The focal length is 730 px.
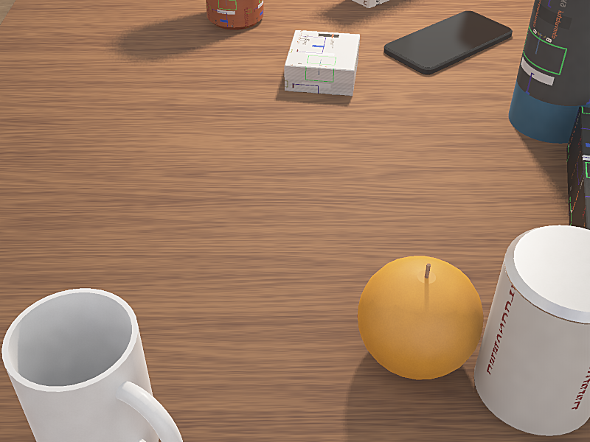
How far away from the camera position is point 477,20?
834 millimetres

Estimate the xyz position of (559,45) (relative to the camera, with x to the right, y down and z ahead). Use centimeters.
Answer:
(22.1, -14.7, 60.8)

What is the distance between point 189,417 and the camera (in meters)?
0.446

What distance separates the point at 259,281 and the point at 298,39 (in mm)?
322

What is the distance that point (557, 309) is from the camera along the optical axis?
0.369 metres

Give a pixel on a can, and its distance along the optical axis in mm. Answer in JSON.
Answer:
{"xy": [540, 334], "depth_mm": 382}

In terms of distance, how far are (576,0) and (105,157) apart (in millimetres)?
416

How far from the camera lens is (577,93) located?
0.631 metres

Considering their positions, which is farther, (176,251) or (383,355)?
(176,251)

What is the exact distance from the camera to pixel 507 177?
627 mm

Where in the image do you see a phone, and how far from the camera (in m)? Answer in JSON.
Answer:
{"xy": [447, 42], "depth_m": 0.794}

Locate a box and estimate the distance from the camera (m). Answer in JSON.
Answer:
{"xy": [322, 62], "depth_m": 0.717}

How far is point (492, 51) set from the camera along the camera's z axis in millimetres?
796

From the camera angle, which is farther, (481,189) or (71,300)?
(481,189)

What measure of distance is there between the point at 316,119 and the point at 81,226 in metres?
0.245

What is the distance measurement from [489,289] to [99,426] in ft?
0.959

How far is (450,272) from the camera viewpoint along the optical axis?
443mm

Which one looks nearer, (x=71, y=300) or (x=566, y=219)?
(x=71, y=300)

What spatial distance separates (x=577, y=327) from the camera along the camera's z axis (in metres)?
0.369

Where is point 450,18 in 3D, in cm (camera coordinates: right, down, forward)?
(17.8, -23.3, 83.7)
